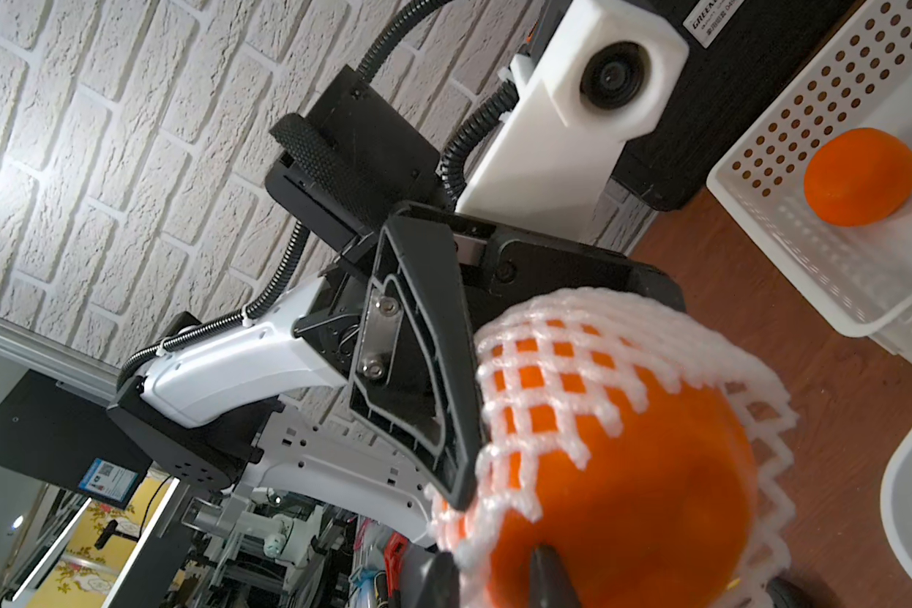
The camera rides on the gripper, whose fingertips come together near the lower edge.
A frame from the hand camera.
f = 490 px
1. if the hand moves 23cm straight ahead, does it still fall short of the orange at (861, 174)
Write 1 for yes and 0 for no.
1
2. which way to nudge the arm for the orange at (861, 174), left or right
right
